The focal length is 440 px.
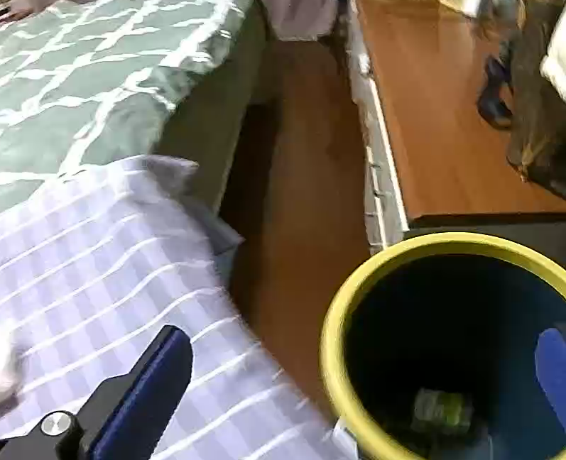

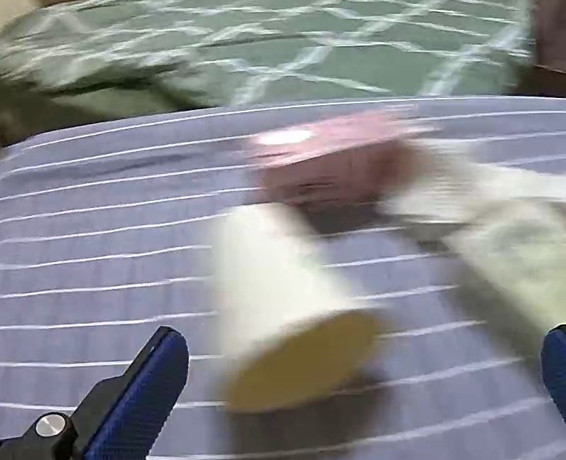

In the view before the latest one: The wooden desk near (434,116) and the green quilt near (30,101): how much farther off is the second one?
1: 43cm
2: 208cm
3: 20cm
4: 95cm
3

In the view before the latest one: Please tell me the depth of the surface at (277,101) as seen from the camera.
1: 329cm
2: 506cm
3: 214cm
3

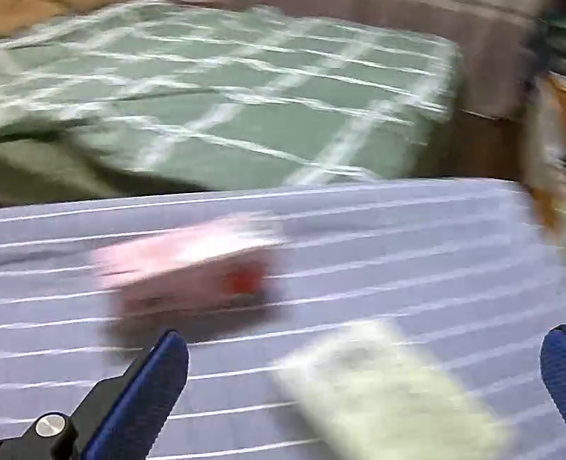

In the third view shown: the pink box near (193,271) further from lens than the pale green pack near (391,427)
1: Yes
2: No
1

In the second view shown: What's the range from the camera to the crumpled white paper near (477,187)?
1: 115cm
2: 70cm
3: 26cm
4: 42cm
3

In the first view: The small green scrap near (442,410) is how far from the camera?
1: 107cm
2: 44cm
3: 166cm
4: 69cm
2

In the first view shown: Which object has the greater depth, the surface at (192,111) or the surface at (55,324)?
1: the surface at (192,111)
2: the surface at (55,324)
1

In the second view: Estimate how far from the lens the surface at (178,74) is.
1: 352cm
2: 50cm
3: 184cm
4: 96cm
4

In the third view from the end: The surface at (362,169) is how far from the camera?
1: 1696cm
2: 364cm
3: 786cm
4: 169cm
4

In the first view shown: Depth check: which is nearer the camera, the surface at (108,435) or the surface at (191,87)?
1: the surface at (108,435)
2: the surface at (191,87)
1

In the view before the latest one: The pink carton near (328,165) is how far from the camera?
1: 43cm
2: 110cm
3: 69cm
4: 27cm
4

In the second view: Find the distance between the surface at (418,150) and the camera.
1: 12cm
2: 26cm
2

